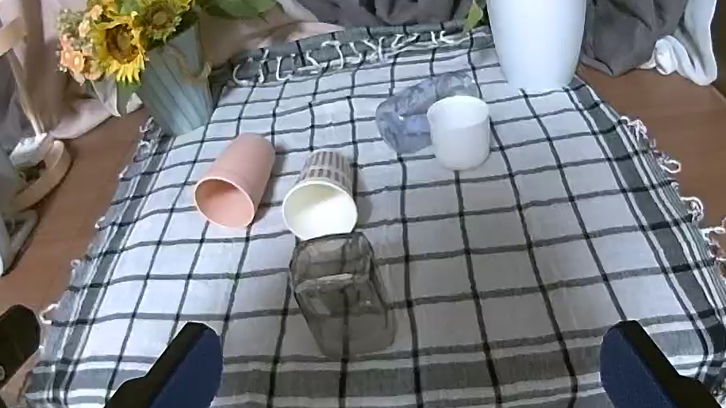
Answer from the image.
To increase the gap between the sunflower vase and the white cup near (458, 118) by moving only the sunflower vase, do I sweep it right or left in the image?
Left
If the arm on the image's right takes whichever of the two is further right, which does it take, the sunflower vase or the white cup near (458, 118)?
The white cup
To move the pink cup near (228, 193) off the picture by the shortest route, should it be slid right or left?
Left
If the screen darkens row by row starting at the bottom, which of the sunflower vase or the pink cup near (228, 193) goes dark first?
The pink cup
Turn the image a quarter turn anticlockwise: which of the pink cup near (228, 193) or the sunflower vase is then nearer the right-hand edge?
The pink cup
